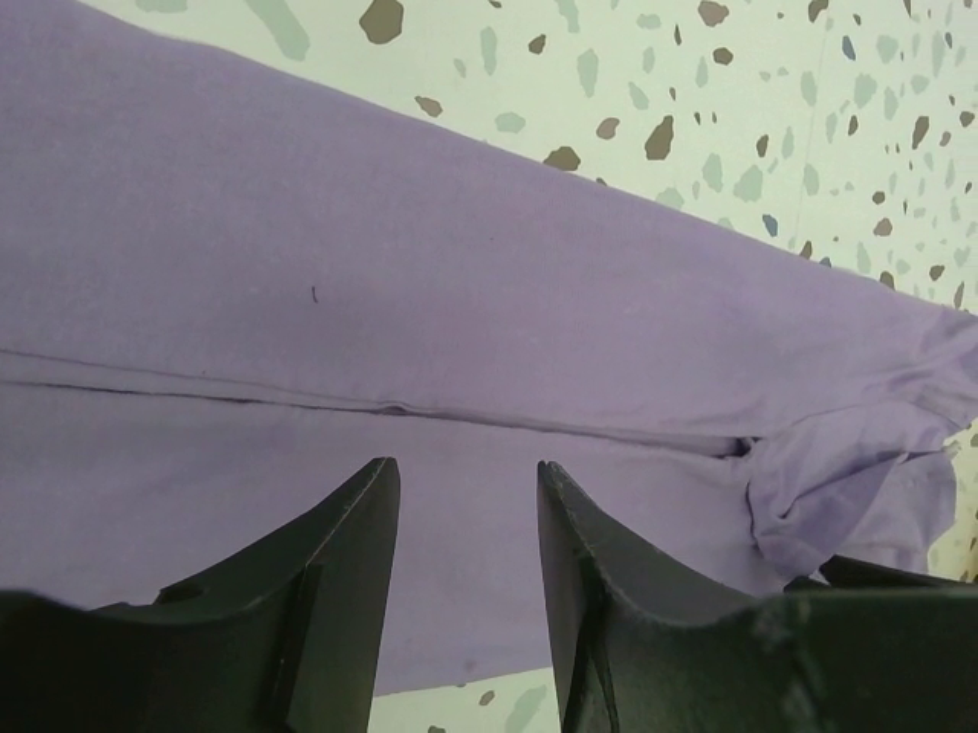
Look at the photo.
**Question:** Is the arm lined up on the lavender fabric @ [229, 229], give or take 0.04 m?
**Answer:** no

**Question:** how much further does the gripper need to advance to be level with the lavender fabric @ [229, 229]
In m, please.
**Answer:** around 0.090 m

